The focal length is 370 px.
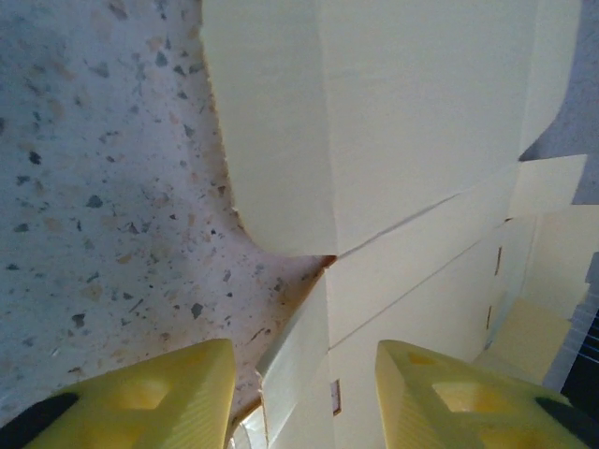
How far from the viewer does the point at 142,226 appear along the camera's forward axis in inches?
3.23

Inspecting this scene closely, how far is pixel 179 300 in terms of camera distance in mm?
93

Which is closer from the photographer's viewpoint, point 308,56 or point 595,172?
point 308,56

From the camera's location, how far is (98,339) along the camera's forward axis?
83 millimetres

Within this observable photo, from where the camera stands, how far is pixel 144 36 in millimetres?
72

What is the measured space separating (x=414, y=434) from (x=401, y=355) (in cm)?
1.8

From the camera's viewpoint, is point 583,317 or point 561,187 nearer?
point 561,187

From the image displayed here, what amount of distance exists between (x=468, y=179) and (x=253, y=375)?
134mm

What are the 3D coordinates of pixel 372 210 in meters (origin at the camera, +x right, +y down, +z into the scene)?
(0.027, -0.005, 0.134)

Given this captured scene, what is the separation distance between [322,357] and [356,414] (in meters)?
0.053

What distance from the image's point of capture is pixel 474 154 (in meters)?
0.173

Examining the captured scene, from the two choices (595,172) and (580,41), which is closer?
(580,41)

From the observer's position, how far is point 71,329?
0.078 metres

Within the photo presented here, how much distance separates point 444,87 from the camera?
5.58 inches

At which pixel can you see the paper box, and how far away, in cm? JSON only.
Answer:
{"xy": [420, 141], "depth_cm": 14.2}

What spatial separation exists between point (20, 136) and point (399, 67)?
4.25 inches

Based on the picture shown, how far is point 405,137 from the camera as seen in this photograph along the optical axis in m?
0.135

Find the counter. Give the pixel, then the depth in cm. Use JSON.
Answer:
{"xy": [94, 186], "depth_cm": 7.3}

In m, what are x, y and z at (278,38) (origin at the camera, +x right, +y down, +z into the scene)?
(-0.005, -0.046, 0.091)
